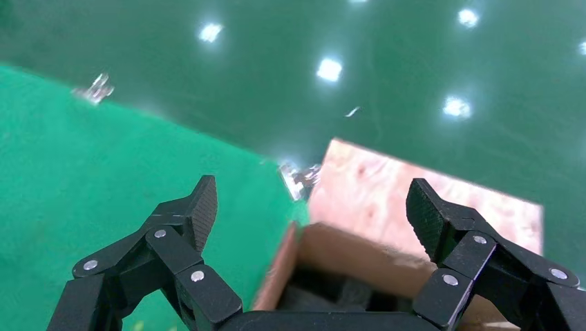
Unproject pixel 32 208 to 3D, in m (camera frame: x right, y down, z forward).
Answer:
(-0.450, 0.068, 0.512)

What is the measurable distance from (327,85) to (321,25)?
157mm

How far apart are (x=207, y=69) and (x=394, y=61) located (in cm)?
38.8

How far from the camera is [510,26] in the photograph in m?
0.633

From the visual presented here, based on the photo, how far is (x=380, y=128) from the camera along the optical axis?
0.567 metres

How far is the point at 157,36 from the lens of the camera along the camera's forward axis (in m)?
0.672

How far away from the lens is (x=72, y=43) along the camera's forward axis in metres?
0.676

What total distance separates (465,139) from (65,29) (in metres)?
0.900

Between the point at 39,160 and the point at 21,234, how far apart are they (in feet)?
0.449

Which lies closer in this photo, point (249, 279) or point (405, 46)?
point (249, 279)

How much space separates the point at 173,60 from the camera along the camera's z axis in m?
0.643

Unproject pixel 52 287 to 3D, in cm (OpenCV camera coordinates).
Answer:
(-37.1, 18.2, 45.5)

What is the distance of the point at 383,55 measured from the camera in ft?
2.049

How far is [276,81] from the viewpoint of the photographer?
2.011 ft

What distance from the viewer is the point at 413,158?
54.3cm

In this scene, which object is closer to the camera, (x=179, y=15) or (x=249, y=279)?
(x=249, y=279)

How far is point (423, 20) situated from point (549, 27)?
0.255m

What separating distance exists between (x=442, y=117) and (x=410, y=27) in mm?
225

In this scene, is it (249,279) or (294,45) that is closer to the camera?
(249,279)

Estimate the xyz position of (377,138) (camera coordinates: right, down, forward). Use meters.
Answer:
(0.153, -0.057, 0.559)

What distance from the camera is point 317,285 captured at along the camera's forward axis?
0.421 m
